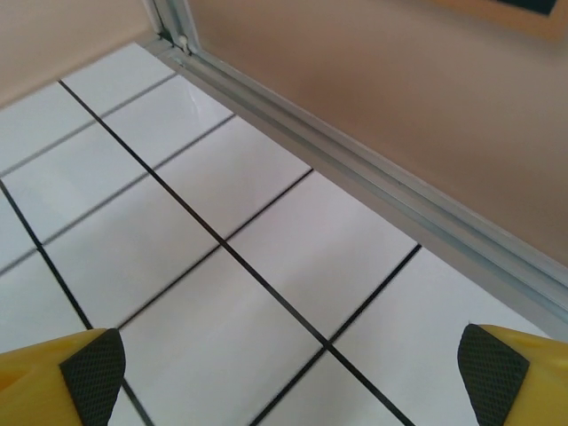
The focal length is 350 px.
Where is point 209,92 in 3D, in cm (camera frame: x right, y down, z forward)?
(-7.7, -12.7, 35.8)

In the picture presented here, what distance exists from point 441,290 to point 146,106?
1.023 feet

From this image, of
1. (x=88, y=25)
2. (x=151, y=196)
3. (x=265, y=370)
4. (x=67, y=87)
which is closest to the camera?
(x=265, y=370)

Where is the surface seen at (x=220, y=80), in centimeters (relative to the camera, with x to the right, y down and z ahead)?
(-6.6, -14.3, 36.7)

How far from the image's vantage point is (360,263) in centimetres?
23.6

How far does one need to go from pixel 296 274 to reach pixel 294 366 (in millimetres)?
58

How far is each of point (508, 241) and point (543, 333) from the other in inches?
2.36

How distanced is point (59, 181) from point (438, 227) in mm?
310

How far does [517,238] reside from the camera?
23.4cm

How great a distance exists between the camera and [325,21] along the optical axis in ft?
0.93

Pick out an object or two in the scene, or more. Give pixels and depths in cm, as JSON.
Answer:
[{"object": "wall rail", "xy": [373, 192], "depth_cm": 26.8}]

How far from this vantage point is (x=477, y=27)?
205 mm

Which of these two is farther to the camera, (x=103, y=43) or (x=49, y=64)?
(x=103, y=43)

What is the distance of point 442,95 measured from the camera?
242 millimetres

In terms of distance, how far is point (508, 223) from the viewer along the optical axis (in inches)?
9.84

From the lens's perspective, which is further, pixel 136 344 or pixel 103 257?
pixel 103 257

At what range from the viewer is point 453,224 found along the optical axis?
9.62 inches

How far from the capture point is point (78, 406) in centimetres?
7.1
